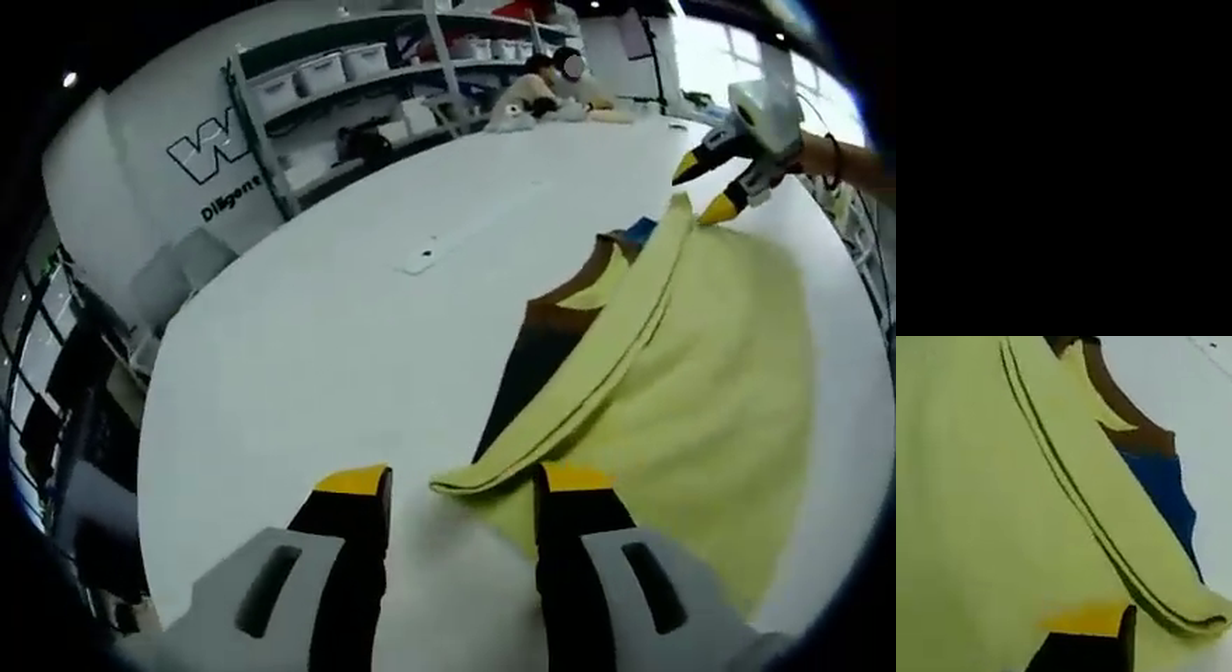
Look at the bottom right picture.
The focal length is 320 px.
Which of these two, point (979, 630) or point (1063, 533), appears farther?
point (1063, 533)

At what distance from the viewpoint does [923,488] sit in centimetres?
16.4

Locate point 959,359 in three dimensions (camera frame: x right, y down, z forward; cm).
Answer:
(-8.9, -10.2, 21.8)

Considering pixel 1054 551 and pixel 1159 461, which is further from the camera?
pixel 1159 461

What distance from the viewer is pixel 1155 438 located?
0.637 ft

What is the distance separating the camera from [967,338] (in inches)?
9.13

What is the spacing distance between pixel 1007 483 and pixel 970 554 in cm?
4.3

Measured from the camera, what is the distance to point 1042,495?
0.167 meters

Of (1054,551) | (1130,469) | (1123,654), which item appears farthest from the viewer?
(1130,469)

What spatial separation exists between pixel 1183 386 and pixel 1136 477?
121mm

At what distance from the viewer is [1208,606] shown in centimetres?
13.1

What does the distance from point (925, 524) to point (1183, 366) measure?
0.249 metres

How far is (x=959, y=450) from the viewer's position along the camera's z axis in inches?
7.02

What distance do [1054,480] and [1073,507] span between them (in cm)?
2.0

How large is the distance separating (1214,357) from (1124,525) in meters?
0.235

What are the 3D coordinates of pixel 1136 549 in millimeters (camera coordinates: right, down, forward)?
(34, 22, 149)

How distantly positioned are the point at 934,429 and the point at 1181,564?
0.163m

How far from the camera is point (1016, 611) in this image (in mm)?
134

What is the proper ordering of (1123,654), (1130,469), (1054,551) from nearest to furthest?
(1123,654) < (1054,551) < (1130,469)

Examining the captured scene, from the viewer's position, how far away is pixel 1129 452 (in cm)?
18.5

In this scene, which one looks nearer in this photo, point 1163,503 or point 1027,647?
point 1027,647

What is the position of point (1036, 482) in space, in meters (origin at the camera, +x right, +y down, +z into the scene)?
(-0.015, -0.011, 0.171)

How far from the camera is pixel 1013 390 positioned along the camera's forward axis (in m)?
0.208
